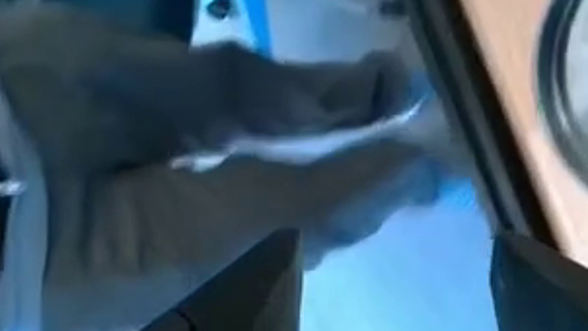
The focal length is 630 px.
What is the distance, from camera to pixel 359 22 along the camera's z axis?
1.35 m

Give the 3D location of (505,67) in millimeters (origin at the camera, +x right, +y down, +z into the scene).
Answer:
(91, -42, 262)

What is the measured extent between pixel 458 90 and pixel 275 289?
221 millimetres

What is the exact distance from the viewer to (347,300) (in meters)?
1.64

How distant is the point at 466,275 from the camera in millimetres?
1321

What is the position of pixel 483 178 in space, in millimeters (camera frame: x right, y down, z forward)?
(86, 6, 279)

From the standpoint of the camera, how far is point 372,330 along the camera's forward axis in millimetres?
1590

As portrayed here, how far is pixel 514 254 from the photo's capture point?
0.09 metres

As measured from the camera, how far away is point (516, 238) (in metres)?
0.10

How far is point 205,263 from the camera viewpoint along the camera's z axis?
65.5cm

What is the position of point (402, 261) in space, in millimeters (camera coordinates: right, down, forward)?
(254, 223, 1460)

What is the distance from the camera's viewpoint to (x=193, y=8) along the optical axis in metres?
1.10

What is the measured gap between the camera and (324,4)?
4.648ft
